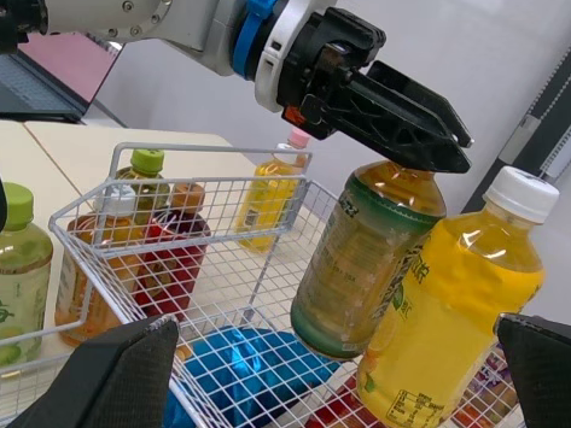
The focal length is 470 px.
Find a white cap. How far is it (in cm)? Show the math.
Pixel: (528, 198)
Edge pixels: (494, 180), (551, 209)
Size in the image = √((551 - 494)² + (209 - 180)²) = 64 px
True size ≈ 2.7 cm
Depth = focal length × true size / size in the image = 470 × 2.7 / 64 = 19.8 cm
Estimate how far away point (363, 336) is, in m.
0.298
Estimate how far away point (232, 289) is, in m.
0.564
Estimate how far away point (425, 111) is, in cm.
22.3
